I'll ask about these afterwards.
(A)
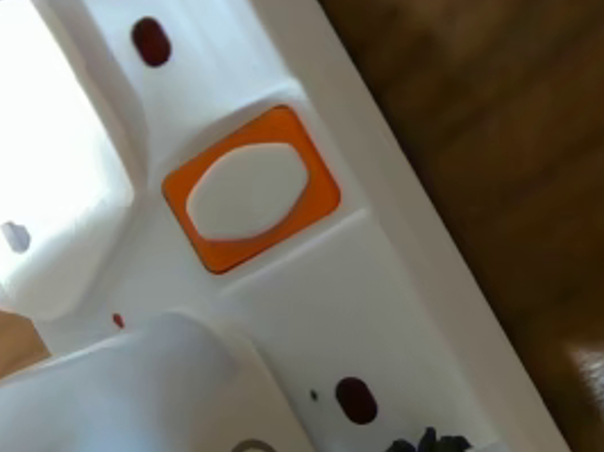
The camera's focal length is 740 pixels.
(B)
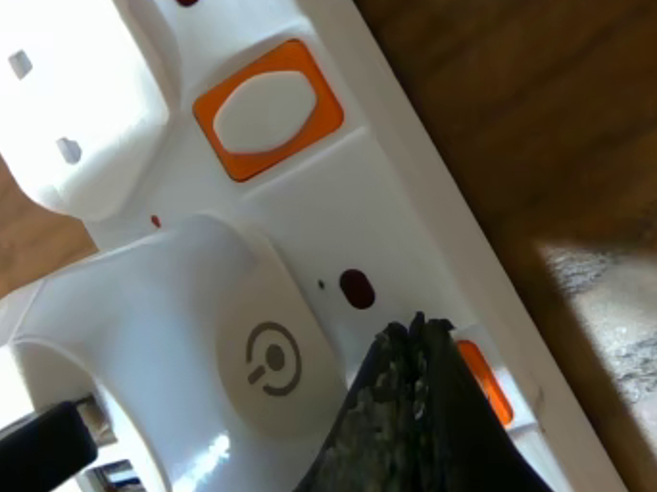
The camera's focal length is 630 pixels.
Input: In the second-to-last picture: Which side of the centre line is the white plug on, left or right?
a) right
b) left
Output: b)
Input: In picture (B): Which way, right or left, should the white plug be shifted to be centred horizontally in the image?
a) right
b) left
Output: a)
